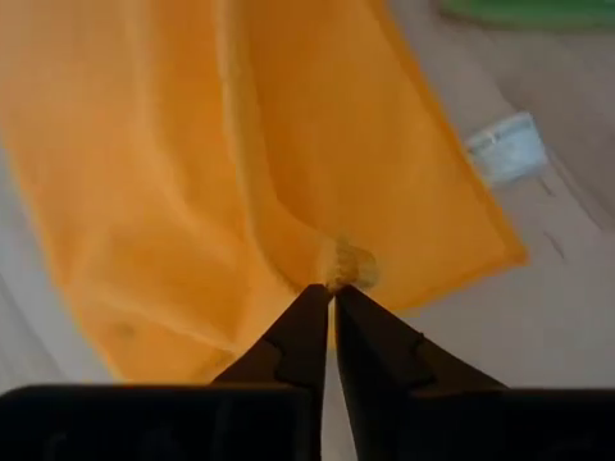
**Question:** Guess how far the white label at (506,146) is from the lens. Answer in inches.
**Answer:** 6.3 inches

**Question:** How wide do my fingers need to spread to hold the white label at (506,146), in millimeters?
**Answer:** 26 millimeters

